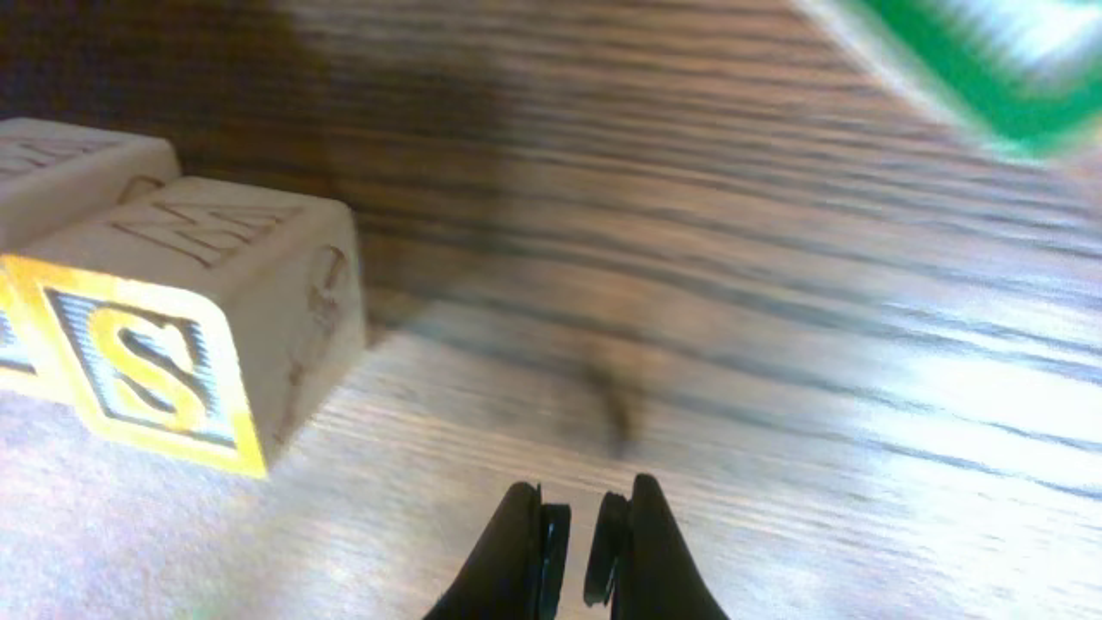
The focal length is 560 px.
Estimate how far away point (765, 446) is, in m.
0.094
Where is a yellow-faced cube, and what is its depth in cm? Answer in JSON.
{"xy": [190, 293], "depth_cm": 6.4}
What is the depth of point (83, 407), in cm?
8.0
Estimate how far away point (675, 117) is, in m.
0.070
